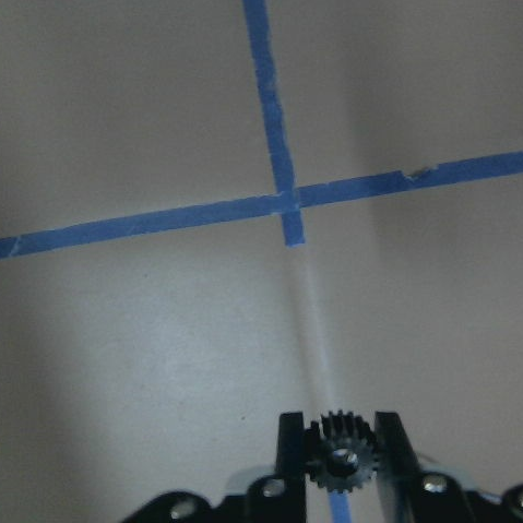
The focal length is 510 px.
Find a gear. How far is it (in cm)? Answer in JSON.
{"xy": [344, 460], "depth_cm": 13.7}
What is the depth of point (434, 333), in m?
0.251
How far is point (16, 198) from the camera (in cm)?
24.9
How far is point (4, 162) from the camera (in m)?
0.245
